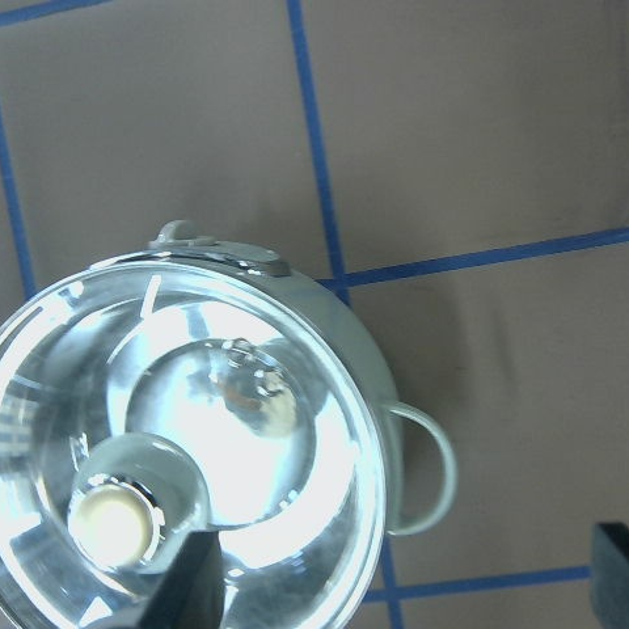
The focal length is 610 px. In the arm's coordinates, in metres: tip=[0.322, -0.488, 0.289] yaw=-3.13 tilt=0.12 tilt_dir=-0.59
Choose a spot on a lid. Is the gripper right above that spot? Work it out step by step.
Lid: at (157, 402)
Spot straight below the gripper: (412, 413)
Error right in the image ≈ -0.175 m
Error up in the image ≈ -0.006 m
Image right, in the arm's axes = (cos(yaw), sin(yaw)) = (cos(-3.13), sin(-3.13)) = (-1.000, -0.012)
Image up, in the arm's axes = (-sin(yaw), cos(yaw)) = (0.012, -1.000)
Move = error right × image right + error up × image up = -0.175 × (-1.000, -0.012) + (-0.006) × (0.012, -1.000) = (0.175, 0.008) m
New position = tip + move = (0.322, -0.488) + (0.175, 0.008) = (0.497, -0.480) m
Length of the move = √(0.175² + 0.008²) = 0.175 m
Lined up (within 0.02 m)? 0.175 ≥ 0.02, so no
